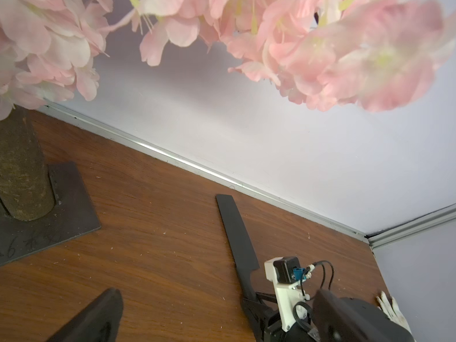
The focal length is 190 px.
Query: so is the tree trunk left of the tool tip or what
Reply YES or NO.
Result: YES.
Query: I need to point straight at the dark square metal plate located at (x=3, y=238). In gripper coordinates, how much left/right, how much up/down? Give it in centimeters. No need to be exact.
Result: Left by 29 centimetres and down by 10 centimetres.
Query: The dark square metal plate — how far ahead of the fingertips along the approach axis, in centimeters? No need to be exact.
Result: 14 centimetres.
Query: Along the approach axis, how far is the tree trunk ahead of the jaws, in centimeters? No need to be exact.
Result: 11 centimetres.
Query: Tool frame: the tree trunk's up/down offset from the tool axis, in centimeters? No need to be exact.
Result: Up by 3 centimetres.
